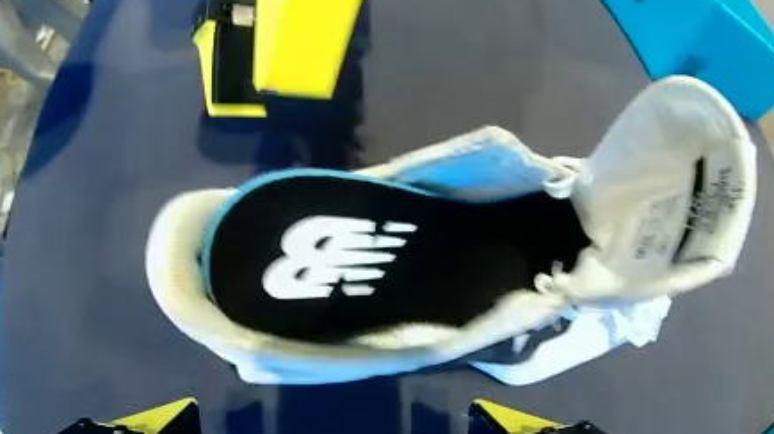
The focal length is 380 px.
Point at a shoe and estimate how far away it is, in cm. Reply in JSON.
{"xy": [420, 260], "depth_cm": 14.3}
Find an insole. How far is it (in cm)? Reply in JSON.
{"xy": [317, 255], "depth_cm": 12.7}
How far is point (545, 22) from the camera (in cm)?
27.0
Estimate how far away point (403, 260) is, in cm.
14.1
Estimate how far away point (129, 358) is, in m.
0.209
